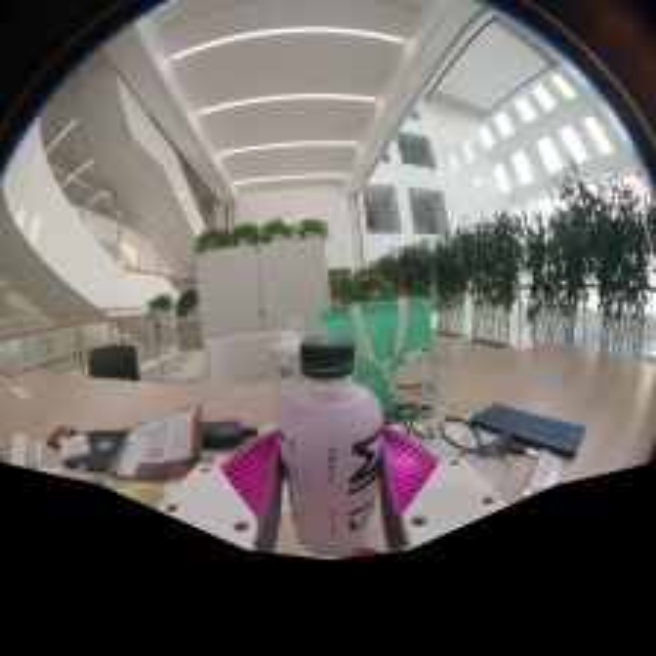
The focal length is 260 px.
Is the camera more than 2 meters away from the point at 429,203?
Yes.
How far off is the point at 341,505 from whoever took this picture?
It's roughly 0.10 meters from the lens.
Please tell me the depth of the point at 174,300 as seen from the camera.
Its depth is about 2.89 meters.
